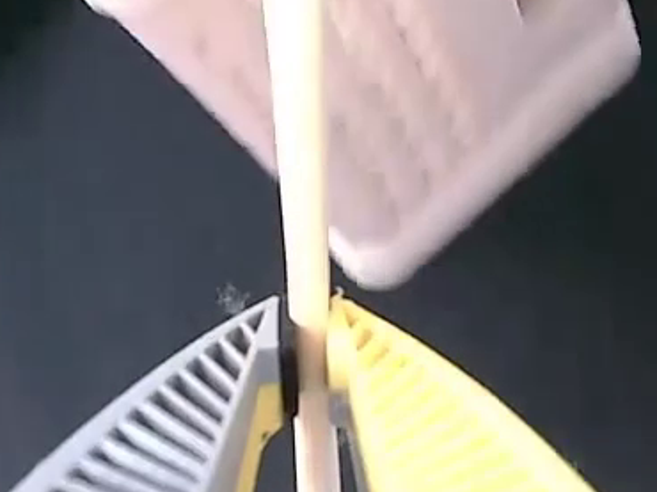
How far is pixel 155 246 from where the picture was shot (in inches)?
15.37

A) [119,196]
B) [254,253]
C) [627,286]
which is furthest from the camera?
[119,196]

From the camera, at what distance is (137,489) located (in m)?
0.09

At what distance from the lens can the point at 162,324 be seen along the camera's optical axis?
36.4 centimetres

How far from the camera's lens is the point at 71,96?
47.5 centimetres

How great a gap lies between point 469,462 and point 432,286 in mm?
226

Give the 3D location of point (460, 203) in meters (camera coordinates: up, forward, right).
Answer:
(0.017, 0.320, 0.053)

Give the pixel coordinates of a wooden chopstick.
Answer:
[290,38]

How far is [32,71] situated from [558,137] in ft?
1.11

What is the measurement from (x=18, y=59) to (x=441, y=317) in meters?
0.35

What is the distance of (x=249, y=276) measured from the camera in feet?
1.17

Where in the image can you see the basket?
(393,111)

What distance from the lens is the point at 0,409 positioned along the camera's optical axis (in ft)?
1.25

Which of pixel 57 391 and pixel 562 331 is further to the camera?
pixel 57 391

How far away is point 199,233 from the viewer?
383mm

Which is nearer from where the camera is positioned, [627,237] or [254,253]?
[627,237]

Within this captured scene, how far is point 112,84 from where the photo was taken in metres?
0.47

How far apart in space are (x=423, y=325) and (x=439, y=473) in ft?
0.72

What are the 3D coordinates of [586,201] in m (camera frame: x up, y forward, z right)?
(0.017, 0.309, 0.099)
